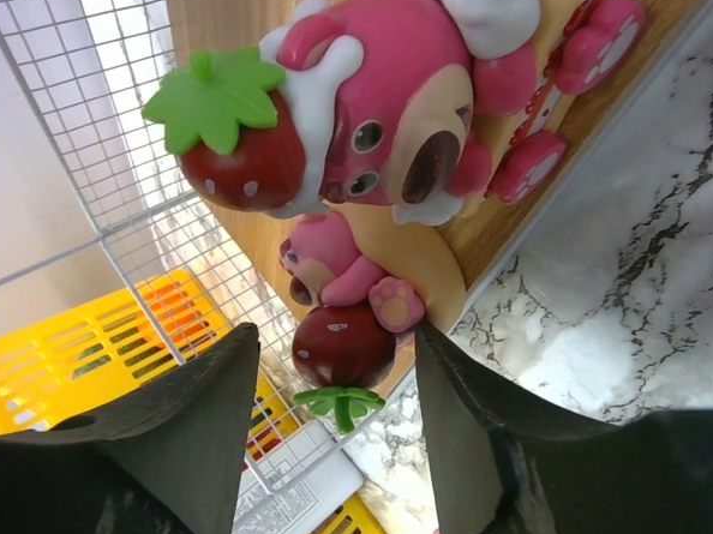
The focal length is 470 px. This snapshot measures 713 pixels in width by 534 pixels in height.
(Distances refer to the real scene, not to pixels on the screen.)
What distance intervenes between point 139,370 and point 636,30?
49.3 centimetres

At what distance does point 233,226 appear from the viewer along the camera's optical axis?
29.7 cm

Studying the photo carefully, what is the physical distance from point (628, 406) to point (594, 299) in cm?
3.7

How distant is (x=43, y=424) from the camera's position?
41.5 centimetres

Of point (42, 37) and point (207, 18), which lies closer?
point (207, 18)

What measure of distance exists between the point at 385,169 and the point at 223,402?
0.219ft

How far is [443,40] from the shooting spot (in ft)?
0.225

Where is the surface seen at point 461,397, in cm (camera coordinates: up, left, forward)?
(-2.4, -2.0, 8.7)

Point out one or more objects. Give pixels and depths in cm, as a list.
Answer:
- pink bear toy [390, 114]: 6.9 cm

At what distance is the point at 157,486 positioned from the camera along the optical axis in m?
0.072

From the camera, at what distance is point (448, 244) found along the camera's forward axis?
144 mm

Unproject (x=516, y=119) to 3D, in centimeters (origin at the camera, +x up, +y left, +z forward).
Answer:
(2.7, -2.9, 8.6)

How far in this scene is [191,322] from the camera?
20.09 inches

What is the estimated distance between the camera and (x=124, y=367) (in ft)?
1.520

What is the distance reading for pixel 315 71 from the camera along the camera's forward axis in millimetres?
66

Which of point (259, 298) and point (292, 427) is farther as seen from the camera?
point (292, 427)

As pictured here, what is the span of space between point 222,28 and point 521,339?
16.3cm

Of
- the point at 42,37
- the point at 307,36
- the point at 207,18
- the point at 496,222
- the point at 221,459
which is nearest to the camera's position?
the point at 307,36
